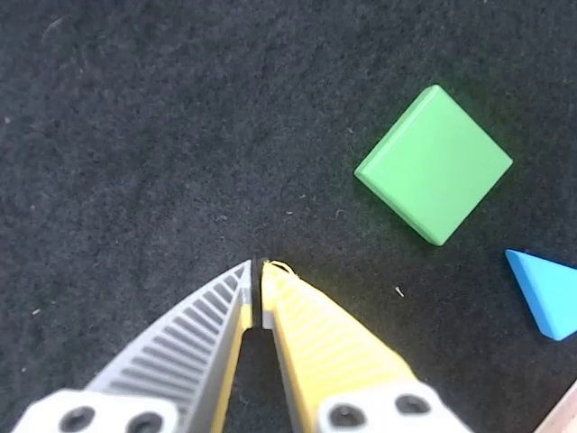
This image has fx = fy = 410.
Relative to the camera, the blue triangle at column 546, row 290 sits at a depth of 13.4 cm.
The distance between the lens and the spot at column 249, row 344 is 13.0 cm.
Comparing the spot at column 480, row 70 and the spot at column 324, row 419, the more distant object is the spot at column 480, row 70.
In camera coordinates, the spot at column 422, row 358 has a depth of 13.7 cm.
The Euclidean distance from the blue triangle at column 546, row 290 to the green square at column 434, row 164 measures 5.8 cm.
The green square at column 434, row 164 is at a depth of 12.4 cm.
